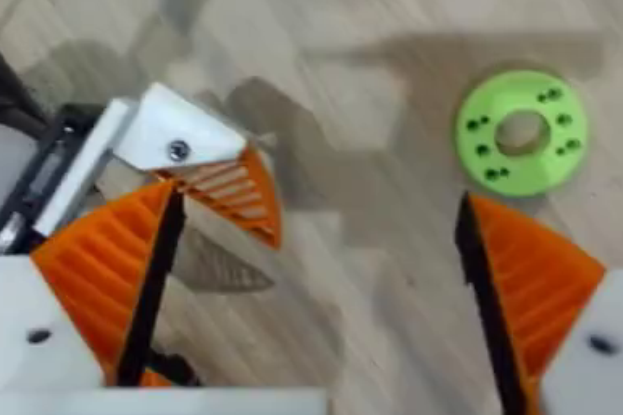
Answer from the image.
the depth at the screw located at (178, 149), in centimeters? About 27.9 centimeters
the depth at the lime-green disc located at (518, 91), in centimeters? About 40.3 centimeters
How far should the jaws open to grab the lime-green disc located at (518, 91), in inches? About 3.5 inches
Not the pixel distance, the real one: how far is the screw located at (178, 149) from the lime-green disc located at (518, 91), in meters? About 0.241 meters
